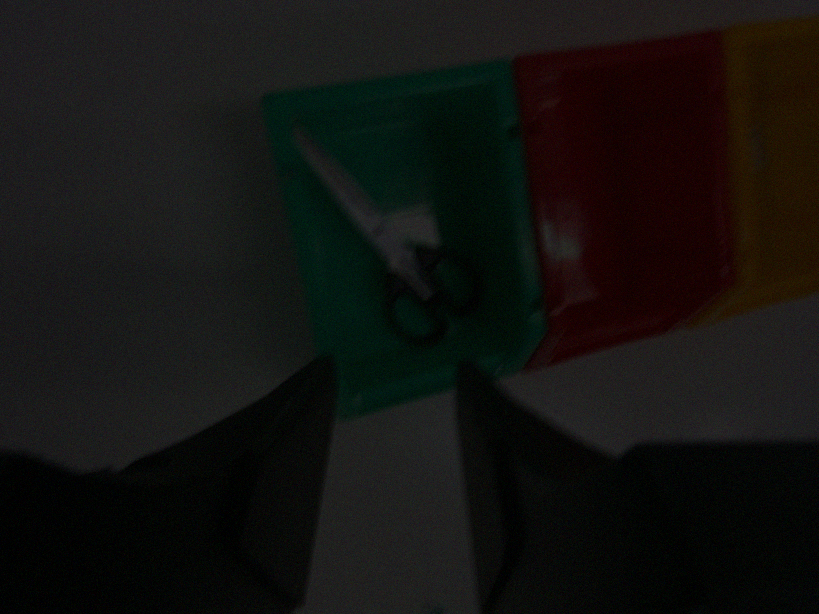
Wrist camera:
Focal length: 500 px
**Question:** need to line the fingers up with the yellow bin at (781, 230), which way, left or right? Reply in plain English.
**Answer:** Confirmed: right.

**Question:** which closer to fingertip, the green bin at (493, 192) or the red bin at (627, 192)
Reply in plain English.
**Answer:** The green bin is nearest.

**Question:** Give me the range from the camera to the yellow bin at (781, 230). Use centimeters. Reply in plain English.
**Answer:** It's about 36.8cm away.

